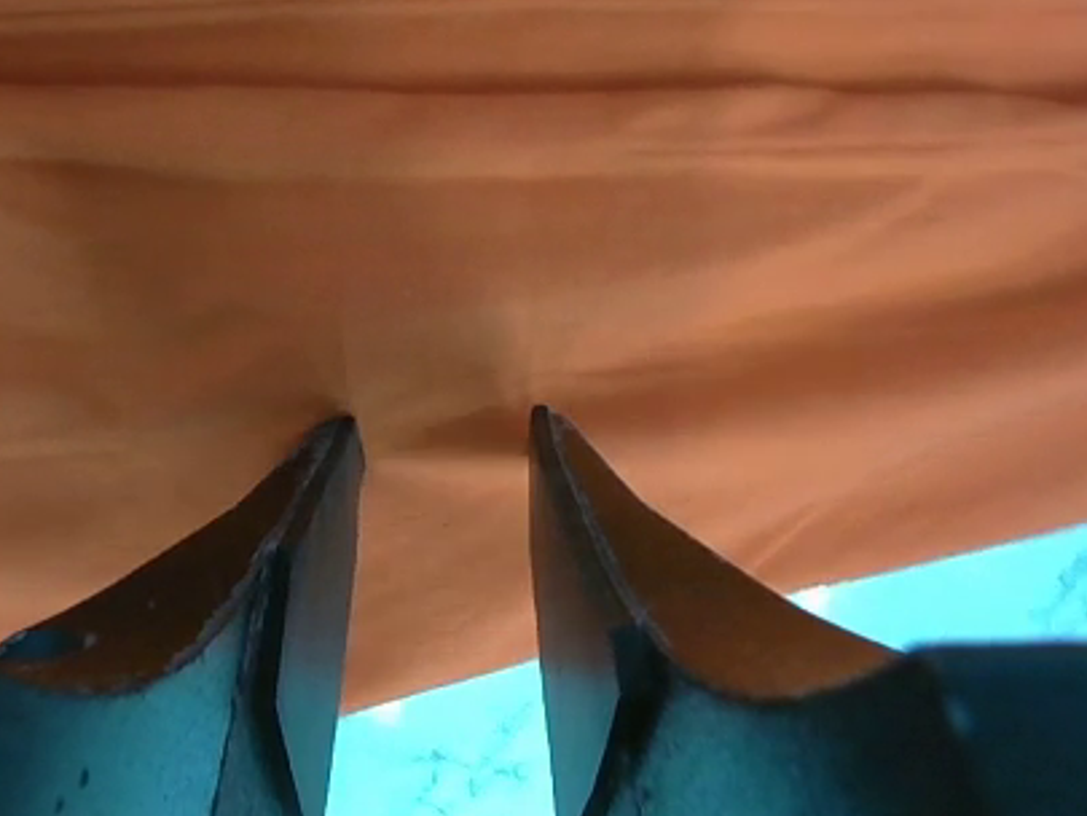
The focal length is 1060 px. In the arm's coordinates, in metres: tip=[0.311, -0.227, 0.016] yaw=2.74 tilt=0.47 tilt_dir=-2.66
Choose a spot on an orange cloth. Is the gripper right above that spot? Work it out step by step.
Orange cloth: pixel (119, 73)
Where the gripper would land: (424, 422)
Offset right in the image ≈ -0.034 m
Offset up in the image ≈ 0.055 m
Image right, in the arm's axes = (cos(yaw), sin(yaw)) = (cos(2.74), sin(2.74)) = (-0.920, 0.391)
Image up, in the arm's axes = (-sin(yaw), cos(yaw)) = (-0.391, -0.920)
Move = offset right · image right + offset up · image up = -0.034 · (-0.920, 0.391) + 0.055 · (-0.391, -0.920) = (0.010, -0.064) m
Goal = tip + move = (0.311, -0.227) + (0.010, -0.064) = (0.321, -0.291) m
Length of the move = √(0.010² + (-0.064)²) = 0.065 m
Lined up (within 0.02 m)? 0.065 ≥ 0.02, so no
